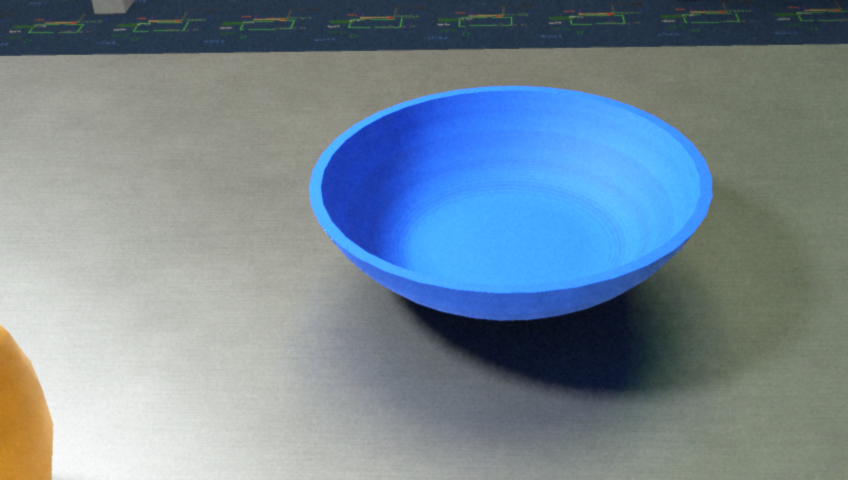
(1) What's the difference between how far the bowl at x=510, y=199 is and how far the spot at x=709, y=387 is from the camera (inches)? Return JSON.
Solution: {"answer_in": 2.5}
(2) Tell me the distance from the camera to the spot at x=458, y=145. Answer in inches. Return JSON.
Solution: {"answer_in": 12.6}
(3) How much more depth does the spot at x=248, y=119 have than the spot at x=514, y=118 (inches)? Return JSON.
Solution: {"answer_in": 1.9}
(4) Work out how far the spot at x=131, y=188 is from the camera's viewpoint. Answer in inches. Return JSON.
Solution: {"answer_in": 13.2}
